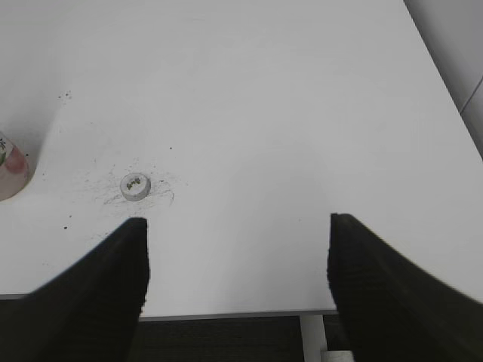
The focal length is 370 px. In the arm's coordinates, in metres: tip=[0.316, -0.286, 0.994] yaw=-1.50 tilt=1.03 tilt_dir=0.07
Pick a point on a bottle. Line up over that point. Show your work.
Bottle: pixel (13, 166)
Going straight down, the gripper lands at: (235, 353)
Offset right in the picture ≈ -0.223 m
Offset up in the picture ≈ 0.173 m
Picture right, in the arm's axes = (cos(yaw), sin(yaw)) = (cos(-1.50), sin(-1.50)) = (0.071, -0.997)
Picture up, in the arm's axes = (-sin(yaw), cos(yaw)) = (0.997, 0.071)
Move = offset right × picture right + offset up × picture up = -0.223 × (0.071, -0.997) + 0.173 × (0.997, 0.071) = (0.157, 0.235) m
Goal = tip + move = (0.316, -0.286) + (0.157, 0.235) = (0.473, -0.051) m
Length of the move = √(0.157² + 0.235²) = 0.283 m
Lined up to begin with (within 0.02 m)? 0.283 ≥ 0.02, so no
